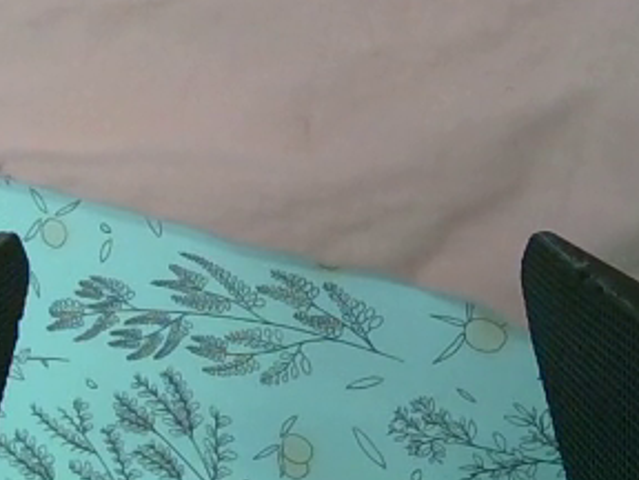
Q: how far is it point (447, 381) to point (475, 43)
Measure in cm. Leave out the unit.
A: 9.1
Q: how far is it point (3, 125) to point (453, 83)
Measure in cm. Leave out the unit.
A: 14.1
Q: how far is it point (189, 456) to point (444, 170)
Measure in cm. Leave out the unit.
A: 11.7
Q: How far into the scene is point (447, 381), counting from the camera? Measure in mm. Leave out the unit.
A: 244
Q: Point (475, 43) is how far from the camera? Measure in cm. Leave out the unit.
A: 22.5
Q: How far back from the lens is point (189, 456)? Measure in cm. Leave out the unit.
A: 27.1
